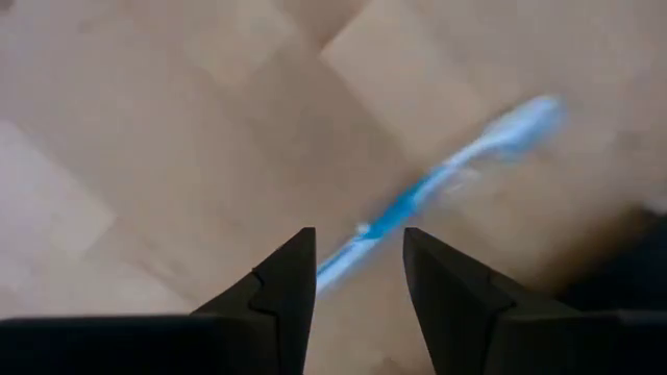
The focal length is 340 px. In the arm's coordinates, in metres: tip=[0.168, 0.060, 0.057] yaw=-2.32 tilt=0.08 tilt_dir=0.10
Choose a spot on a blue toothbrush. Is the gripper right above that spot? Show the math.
Blue toothbrush: at (411, 200)
Going straight down, the gripper lands at: (360, 181)
Error right in the picture ≈ 0.026 m
Error up in the picture ≈ -0.009 m
Picture right, in the arm's axes = (cos(yaw), sin(yaw)) = (cos(-2.32), sin(-2.32)) = (-0.681, -0.732)
Picture up, in the arm's axes = (-sin(yaw), cos(yaw)) = (0.732, -0.681)
Move = error right × picture right + error up × picture up = 0.026 × (-0.681, -0.732) + (-0.009) × (0.732, -0.681) = (-0.024, -0.013) m
Target = tip + move = (0.168, 0.060) + (-0.024, -0.013) = (0.144, 0.047) m
Distance to move = √((-0.024)² + (-0.013)²) = 0.027 m
Lined up (within 0.02 m)? 0.027 ≥ 0.02, so no
